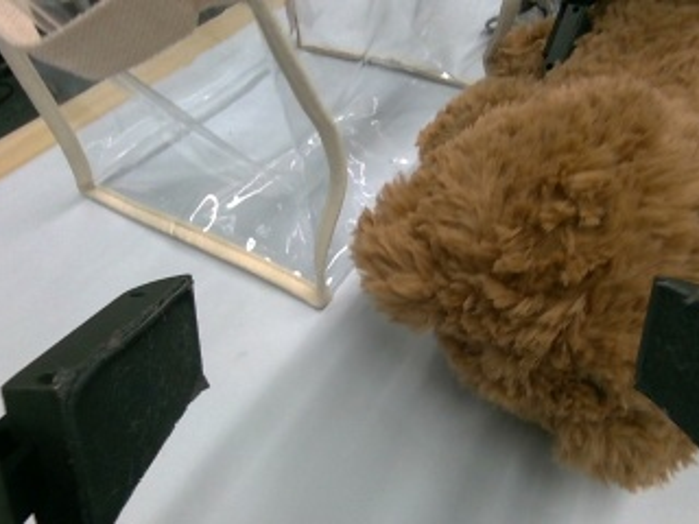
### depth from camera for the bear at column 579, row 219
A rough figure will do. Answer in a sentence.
Seen from the camera, the bear at column 579, row 219 lies at a depth of 120 mm.

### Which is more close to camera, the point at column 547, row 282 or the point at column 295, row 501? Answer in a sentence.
Looking at the point at column 547, row 282 and the point at column 295, row 501, the camera sits closer to the point at column 547, row 282.

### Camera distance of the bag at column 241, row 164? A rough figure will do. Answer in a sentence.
In this image, the depth of the bag at column 241, row 164 is roughly 347 mm.

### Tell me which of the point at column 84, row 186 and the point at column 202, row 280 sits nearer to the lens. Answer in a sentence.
Between the point at column 84, row 186 and the point at column 202, row 280, the one closer to the camera is the point at column 202, row 280.

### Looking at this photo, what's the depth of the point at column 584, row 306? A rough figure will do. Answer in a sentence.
Along the camera's viewing axis, the point at column 584, row 306 is 120 mm out.

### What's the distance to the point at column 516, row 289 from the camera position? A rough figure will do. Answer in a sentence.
From the lens, the point at column 516, row 289 is about 131 mm away.

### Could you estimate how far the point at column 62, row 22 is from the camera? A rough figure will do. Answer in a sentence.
The point at column 62, row 22 sits 208 mm from the camera.

